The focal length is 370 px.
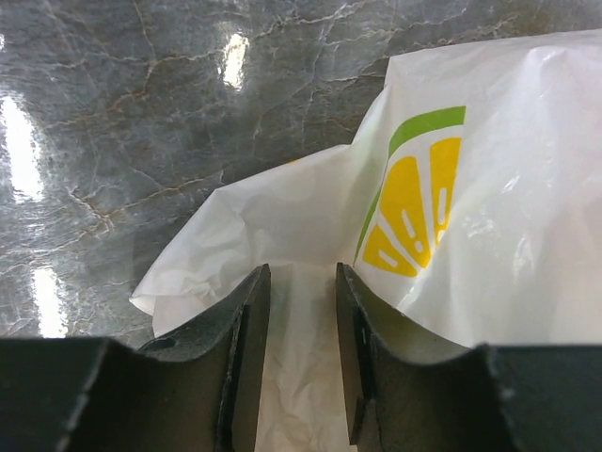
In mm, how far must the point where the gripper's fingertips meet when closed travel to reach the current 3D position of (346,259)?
24

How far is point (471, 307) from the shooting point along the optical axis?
14.9 centimetres

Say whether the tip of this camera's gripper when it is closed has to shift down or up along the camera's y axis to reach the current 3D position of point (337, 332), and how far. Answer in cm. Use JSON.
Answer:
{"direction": "down", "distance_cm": 2.7}

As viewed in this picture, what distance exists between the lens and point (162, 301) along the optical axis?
15.3 cm

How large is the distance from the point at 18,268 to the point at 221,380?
0.103 metres

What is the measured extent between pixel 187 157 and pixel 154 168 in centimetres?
1.1

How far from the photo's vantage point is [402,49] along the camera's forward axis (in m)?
0.141

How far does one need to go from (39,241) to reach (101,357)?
0.113 meters

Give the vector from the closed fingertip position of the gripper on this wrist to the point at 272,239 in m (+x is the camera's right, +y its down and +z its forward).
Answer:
(-0.013, -0.013, 0.005)

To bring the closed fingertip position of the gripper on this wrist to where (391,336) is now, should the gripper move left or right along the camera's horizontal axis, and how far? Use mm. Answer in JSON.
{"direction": "right", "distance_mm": 21}

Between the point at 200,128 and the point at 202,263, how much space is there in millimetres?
54

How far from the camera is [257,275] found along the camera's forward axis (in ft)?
0.434

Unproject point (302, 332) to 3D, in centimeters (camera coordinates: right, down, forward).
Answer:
(-0.2, 4.5, 15.7)

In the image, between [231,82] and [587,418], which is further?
[231,82]

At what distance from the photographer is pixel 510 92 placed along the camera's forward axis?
0.134 metres

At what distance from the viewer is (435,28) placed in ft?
0.467

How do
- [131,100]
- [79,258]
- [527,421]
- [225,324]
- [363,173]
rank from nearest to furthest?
[527,421]
[225,324]
[131,100]
[79,258]
[363,173]

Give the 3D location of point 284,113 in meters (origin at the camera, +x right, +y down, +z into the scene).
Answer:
(-0.008, -0.042, 0.135)

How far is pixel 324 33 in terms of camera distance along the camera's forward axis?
123 millimetres

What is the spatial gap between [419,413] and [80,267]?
13.0 cm

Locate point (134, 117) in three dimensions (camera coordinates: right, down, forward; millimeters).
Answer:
(-52, -34, 112)

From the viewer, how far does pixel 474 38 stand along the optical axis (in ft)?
0.507

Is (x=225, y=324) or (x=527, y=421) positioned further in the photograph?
(x=225, y=324)

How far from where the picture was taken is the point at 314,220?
0.507ft

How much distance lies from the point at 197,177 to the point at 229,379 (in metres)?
0.083

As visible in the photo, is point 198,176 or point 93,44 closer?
point 93,44

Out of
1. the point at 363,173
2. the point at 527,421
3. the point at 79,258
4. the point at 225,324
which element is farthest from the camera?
the point at 363,173
